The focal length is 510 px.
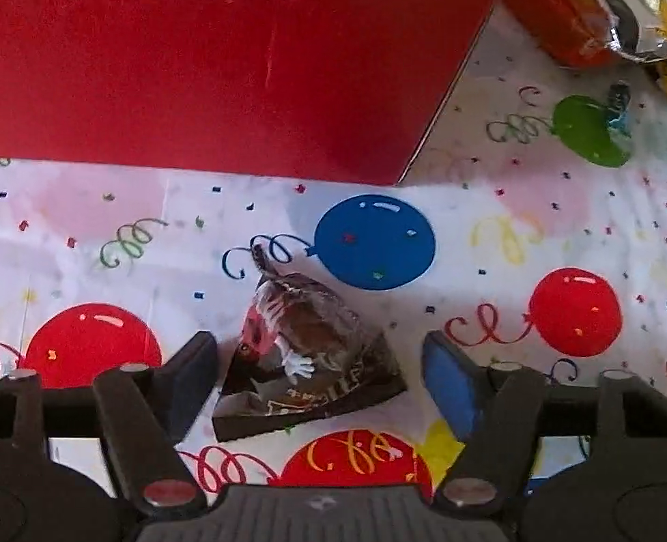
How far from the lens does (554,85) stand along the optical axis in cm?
23.6

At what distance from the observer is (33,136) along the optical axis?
158mm

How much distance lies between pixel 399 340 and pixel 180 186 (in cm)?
9.7

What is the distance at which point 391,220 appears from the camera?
0.630 ft

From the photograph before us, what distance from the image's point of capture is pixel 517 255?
0.642 feet

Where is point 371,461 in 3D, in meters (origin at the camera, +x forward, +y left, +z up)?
(0.160, -0.013, -0.063)

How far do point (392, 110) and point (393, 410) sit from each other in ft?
0.318

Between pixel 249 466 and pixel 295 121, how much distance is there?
11.0 cm

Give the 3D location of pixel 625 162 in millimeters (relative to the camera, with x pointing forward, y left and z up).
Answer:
(226, -149, 52)

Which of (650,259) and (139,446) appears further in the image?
(650,259)

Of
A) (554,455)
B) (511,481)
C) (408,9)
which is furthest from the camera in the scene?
(554,455)

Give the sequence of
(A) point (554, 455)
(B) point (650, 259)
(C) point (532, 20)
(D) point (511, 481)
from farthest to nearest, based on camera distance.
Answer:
(C) point (532, 20) → (B) point (650, 259) → (A) point (554, 455) → (D) point (511, 481)

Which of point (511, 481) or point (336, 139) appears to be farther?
point (336, 139)

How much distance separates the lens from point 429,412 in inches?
6.63

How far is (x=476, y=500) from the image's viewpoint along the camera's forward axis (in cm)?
6.1

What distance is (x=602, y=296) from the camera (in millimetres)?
196

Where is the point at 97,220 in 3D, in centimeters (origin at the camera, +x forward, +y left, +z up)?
(17.3, 8.6, 1.7)

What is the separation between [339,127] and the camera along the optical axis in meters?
0.157

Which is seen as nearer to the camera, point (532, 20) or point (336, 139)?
point (336, 139)

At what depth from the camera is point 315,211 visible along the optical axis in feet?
0.617

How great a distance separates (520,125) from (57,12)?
198 mm

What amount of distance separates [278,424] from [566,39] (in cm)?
23.1

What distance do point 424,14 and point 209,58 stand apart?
56mm
